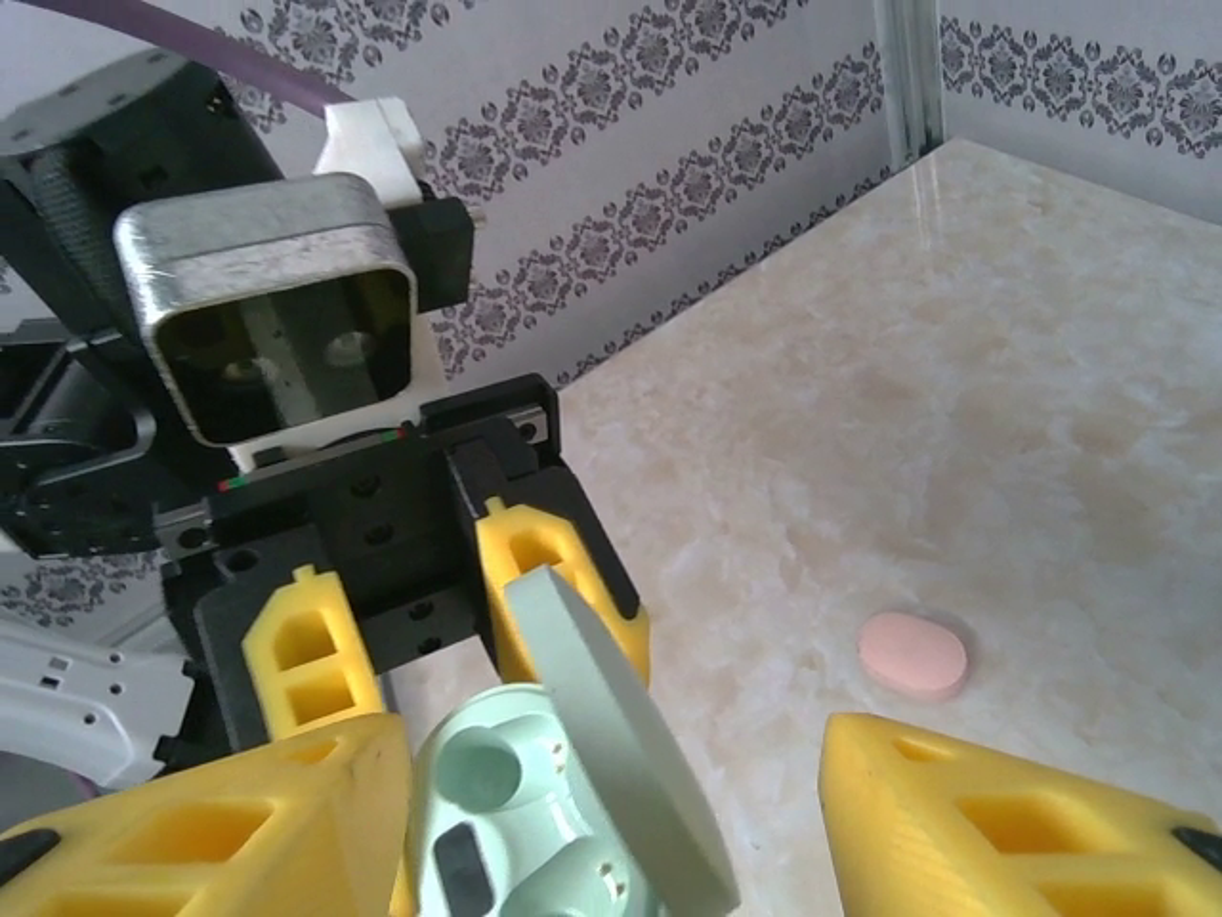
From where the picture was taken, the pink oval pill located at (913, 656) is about 16.3 inches away.
